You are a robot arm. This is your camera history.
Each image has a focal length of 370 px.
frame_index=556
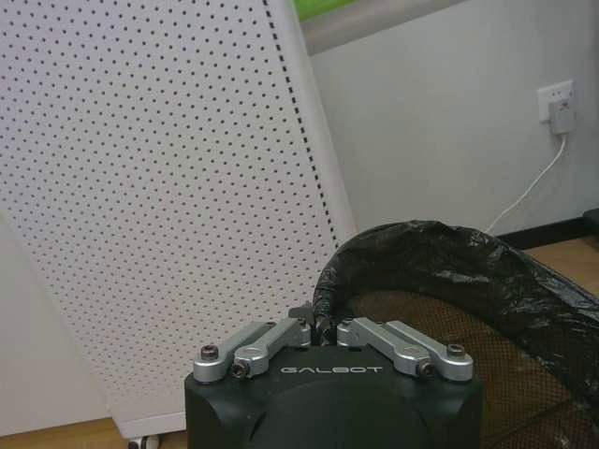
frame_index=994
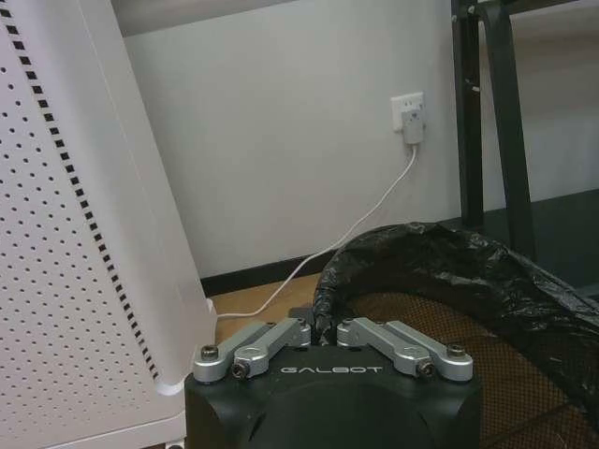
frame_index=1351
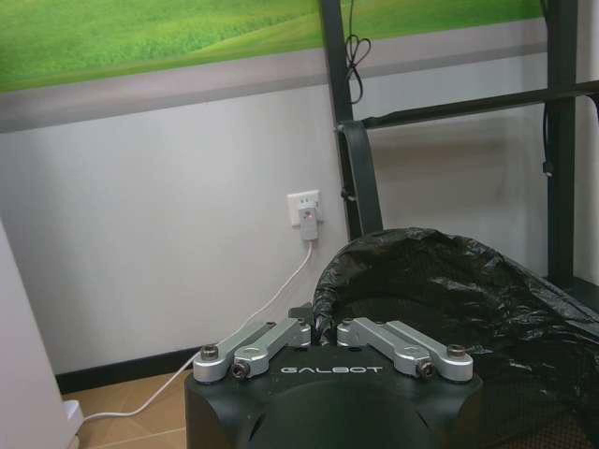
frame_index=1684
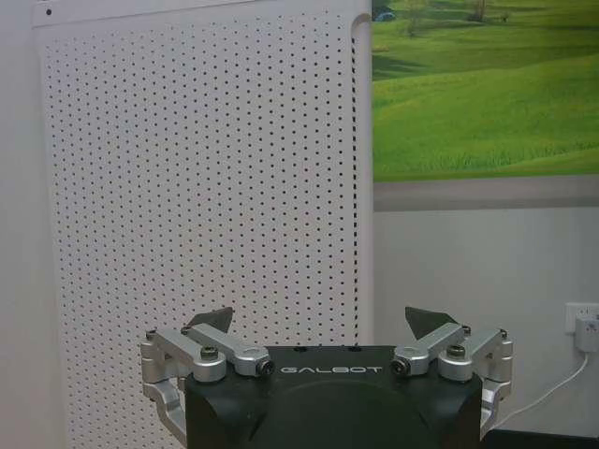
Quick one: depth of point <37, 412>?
71.7 cm or so.

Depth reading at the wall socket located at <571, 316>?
97.5 cm, roughly.

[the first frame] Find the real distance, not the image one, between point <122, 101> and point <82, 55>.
It comes to 7.7 cm.

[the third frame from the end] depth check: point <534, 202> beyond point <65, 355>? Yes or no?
Yes

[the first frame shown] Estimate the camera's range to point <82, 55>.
Maybe 50.6 cm.

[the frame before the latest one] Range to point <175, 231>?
Roughly 94.3 cm.

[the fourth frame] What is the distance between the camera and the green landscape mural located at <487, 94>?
It's 97.4 cm away.

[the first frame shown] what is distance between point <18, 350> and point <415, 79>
That's roughly 111.6 cm.

